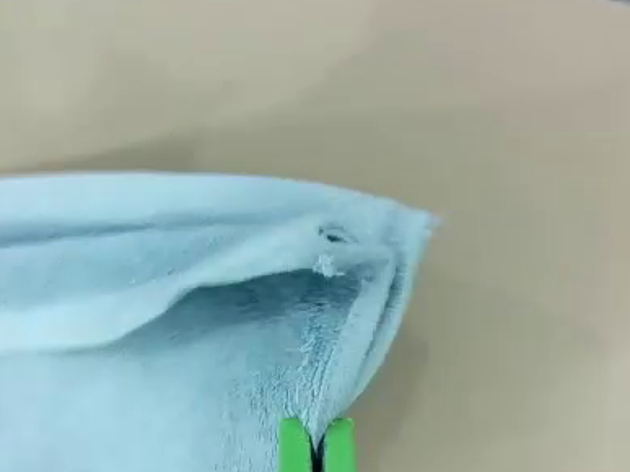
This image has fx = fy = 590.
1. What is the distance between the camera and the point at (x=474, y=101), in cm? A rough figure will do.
23 centimeters.
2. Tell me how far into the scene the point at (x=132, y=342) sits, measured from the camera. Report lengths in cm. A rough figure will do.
22 centimeters.
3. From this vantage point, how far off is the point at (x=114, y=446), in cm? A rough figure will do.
23 centimeters.
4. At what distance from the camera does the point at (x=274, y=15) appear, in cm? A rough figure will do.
23 centimeters.
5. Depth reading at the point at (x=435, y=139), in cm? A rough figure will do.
23 centimeters.
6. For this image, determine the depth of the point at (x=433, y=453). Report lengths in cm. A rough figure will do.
25 centimeters.
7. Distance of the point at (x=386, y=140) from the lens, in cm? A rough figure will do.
23 centimeters.
